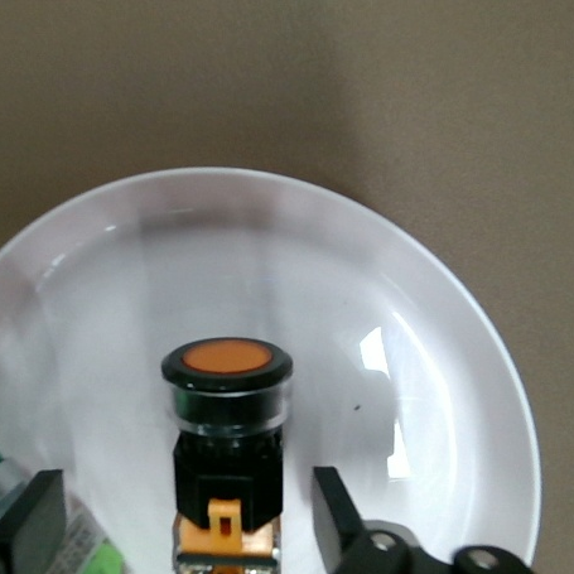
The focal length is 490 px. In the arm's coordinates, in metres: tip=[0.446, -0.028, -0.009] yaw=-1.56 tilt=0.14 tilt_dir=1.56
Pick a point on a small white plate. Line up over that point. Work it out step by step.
Small white plate: pixel (157, 261)
Going straight down, the gripper lands at: (187, 482)
Gap right in the picture ≈ -0.007 m
Gap up in the picture ≈ 0.074 m
Picture right, in the arm's axes = (cos(yaw), sin(yaw)) = (cos(-1.56), sin(-1.56)) = (0.011, -1.000)
Picture up, in the arm's axes = (-sin(yaw), cos(yaw)) = (1.000, 0.011)
Move = gap right × picture right + gap up × picture up = -0.007 × (0.011, -1.000) + 0.074 × (1.000, 0.011) = (0.074, 0.008) m
New position = tip + move = (0.446, -0.028) + (0.074, 0.008) = (0.520, -0.020) m
Length of the move = √(0.074² + 0.008²) = 0.074 m
Lined up to begin with (within 0.02 m)? 0.074 ≥ 0.02, so no
